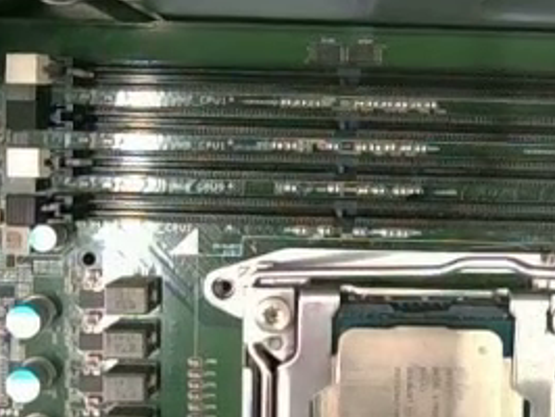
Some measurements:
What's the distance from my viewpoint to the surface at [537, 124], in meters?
0.189 meters.

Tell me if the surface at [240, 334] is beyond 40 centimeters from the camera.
No.

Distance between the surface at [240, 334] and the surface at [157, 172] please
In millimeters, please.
43 millimeters.

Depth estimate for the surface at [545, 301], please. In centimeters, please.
18.9 centimeters.

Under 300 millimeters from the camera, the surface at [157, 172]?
Yes.

